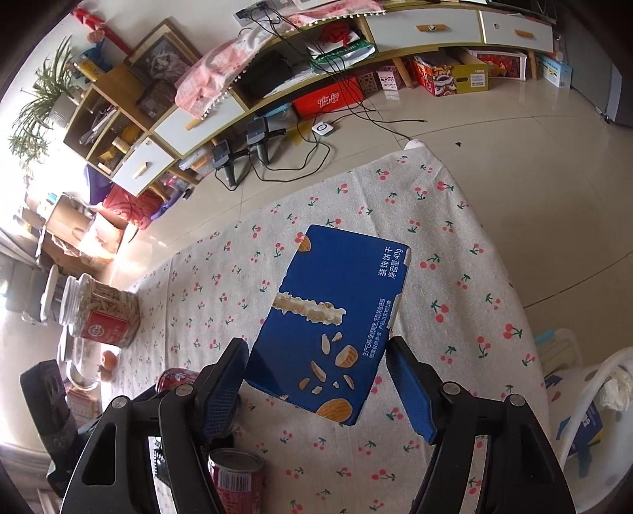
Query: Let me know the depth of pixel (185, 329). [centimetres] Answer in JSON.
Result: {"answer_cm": 28.1}
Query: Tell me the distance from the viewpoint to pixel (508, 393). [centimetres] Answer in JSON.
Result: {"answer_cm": 12.9}
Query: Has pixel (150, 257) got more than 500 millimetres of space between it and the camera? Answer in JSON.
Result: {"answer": true}
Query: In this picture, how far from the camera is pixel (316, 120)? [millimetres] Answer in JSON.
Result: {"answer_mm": 858}
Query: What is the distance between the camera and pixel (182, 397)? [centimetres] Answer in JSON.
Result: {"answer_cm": 6.8}
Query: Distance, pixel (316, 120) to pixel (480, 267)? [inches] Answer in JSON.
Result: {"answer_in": 37.5}
